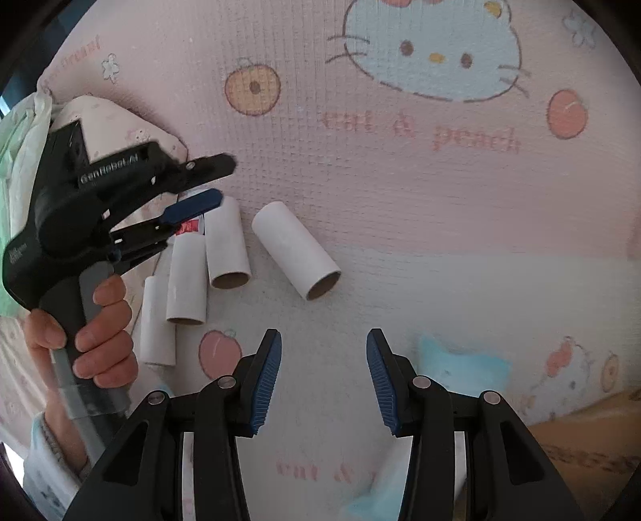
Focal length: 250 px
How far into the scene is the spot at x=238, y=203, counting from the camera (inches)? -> around 11.4 inches
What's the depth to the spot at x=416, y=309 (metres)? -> around 0.221 metres
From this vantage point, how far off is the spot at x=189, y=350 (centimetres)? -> around 23.6 centimetres
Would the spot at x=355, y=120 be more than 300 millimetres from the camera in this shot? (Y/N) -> N
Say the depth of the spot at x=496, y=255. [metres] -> around 0.224 metres
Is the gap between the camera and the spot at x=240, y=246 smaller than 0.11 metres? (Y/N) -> N
